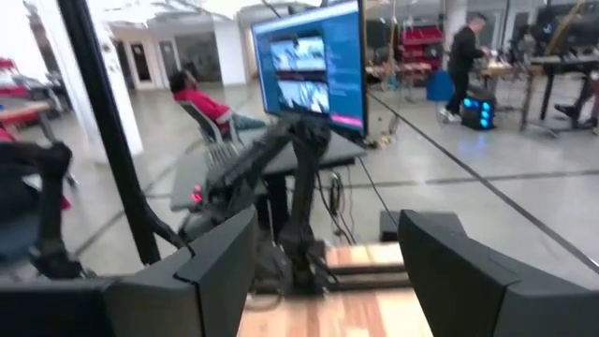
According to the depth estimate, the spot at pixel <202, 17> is 4.87 metres from the camera.
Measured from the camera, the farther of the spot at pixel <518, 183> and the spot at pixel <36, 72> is the spot at pixel <36, 72>.
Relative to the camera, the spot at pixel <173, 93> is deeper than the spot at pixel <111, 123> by 2.65 metres.
